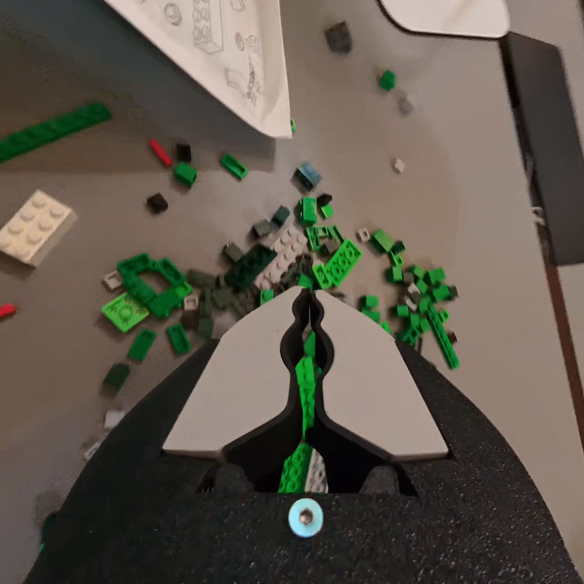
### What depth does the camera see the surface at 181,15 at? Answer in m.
In camera coordinates, the surface at 181,15 has a depth of 0.151 m.

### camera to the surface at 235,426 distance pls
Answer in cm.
From the viewpoint of this photo, the surface at 235,426 is 6.6 cm away.

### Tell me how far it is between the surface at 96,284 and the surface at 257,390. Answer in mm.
Measured point to point, the surface at 96,284 and the surface at 257,390 are 131 mm apart.

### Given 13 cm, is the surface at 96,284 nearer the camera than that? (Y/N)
N

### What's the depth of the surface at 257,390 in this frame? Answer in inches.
Relative to the camera, the surface at 257,390 sits at a depth of 3.0 in.

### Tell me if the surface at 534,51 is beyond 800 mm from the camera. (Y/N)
N

